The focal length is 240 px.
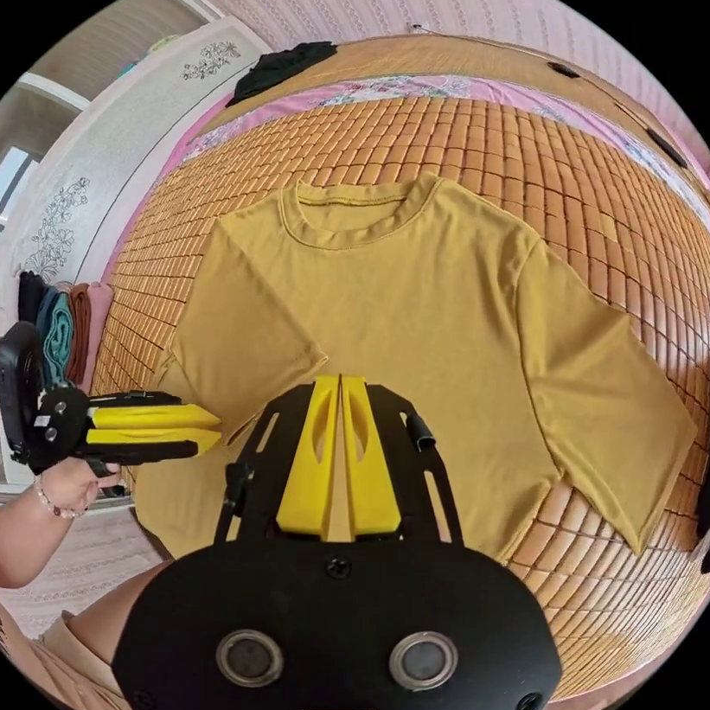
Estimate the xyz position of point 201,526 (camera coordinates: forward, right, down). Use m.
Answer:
(0.203, -0.181, 0.199)

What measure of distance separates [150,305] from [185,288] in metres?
0.124

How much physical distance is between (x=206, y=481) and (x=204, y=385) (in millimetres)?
109

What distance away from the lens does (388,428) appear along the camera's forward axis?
0.085 metres

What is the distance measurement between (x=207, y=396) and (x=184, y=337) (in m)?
0.099

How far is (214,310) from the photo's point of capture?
26.0cm

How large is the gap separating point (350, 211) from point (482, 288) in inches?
6.02

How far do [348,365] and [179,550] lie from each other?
35.0 centimetres

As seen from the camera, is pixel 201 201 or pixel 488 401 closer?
pixel 488 401

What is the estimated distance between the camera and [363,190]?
9.09 inches

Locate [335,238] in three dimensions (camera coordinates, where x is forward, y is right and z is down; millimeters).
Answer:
(227, -19, -117)

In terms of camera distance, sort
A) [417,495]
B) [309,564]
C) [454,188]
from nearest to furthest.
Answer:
[309,564], [417,495], [454,188]

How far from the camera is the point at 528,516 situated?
12.4 cm

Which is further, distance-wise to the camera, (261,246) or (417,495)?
(261,246)

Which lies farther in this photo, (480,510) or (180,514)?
(180,514)

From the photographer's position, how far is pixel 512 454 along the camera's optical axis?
5.58 inches

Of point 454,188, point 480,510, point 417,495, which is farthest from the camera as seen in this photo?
point 454,188

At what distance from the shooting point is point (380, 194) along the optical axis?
0.224 metres

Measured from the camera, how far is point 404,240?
205 mm

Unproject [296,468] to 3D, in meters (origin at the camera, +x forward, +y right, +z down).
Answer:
(0.069, -0.018, 0.035)

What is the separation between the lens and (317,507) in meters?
0.057

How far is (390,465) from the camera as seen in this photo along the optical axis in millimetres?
71

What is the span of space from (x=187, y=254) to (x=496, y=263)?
423 mm
